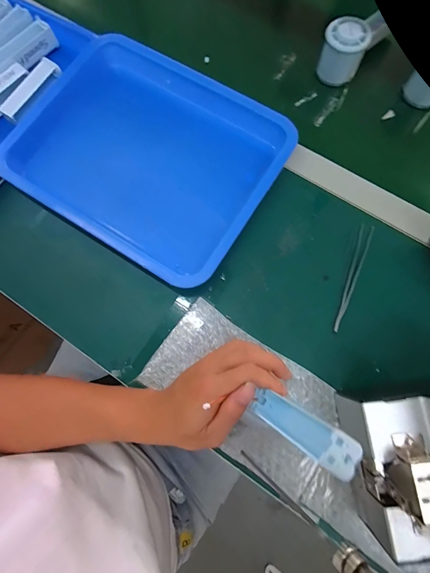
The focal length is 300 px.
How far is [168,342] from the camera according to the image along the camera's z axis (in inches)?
14.25

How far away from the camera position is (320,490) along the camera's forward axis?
1.054 ft

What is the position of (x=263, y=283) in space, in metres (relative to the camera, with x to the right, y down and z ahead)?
(0.061, -0.004, 0.378)

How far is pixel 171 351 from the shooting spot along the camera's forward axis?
1.179 ft

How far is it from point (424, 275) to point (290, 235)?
0.19m

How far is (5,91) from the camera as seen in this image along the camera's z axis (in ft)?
1.38

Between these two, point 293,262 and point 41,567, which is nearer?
point 41,567

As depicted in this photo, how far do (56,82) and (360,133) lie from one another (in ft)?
1.45

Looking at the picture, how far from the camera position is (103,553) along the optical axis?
26.2 centimetres

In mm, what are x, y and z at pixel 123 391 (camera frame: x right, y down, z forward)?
(-101, 116, 332)

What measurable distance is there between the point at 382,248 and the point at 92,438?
43.6cm

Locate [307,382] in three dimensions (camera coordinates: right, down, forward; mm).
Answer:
(104, 108, 337)

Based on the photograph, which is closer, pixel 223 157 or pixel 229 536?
pixel 223 157

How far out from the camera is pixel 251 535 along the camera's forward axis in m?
0.98

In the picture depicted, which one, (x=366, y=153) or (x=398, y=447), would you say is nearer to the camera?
(x=398, y=447)

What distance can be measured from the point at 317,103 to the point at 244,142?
0.431ft

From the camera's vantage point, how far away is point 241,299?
373mm

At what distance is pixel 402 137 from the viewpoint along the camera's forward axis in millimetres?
443

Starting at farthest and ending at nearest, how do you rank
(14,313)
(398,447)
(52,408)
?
1. (14,313)
2. (52,408)
3. (398,447)

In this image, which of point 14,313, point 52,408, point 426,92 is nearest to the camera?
point 52,408

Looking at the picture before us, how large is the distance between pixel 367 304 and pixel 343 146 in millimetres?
236

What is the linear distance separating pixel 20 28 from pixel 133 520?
0.66 m

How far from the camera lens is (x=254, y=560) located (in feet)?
3.03
